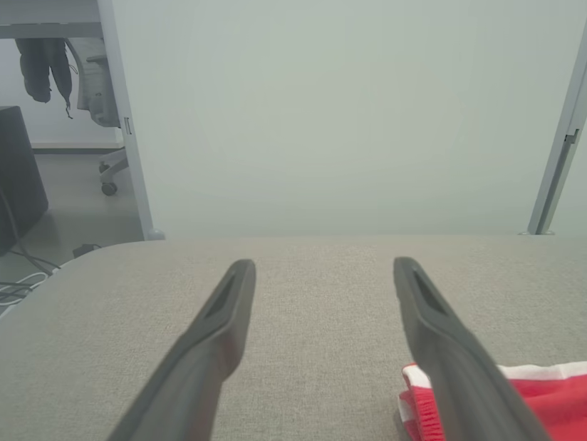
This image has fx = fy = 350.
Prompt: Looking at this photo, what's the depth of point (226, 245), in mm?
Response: About 535 mm.

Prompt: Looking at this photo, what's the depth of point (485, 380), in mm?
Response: About 60 mm.

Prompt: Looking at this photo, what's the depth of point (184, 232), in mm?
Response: About 927 mm.

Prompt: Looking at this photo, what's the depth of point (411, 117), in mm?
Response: About 787 mm.

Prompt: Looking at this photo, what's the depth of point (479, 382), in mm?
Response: About 60 mm.

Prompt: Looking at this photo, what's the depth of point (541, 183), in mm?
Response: About 832 mm.

